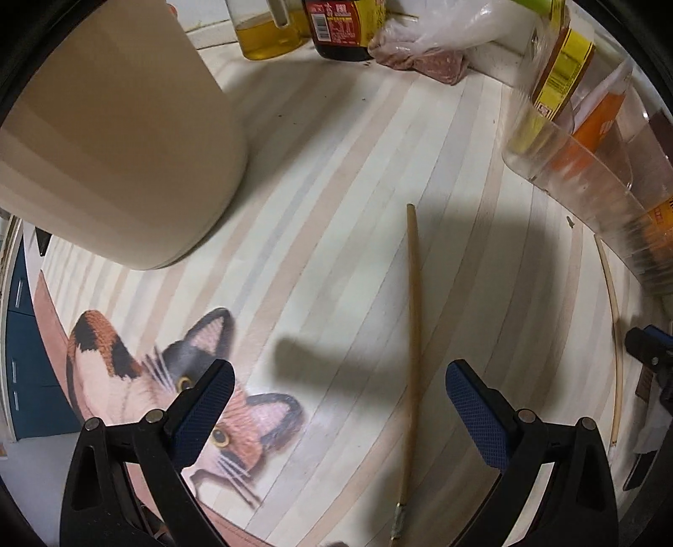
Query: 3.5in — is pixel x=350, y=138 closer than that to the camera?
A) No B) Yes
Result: A)
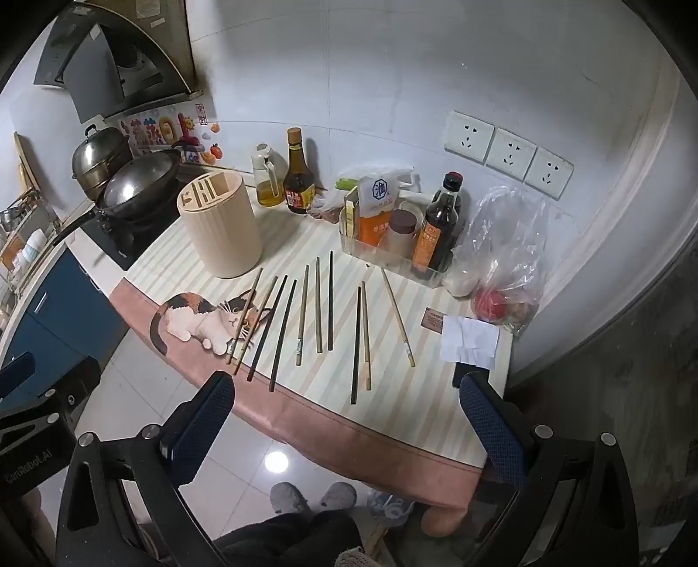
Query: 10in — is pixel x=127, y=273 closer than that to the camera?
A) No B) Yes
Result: A)
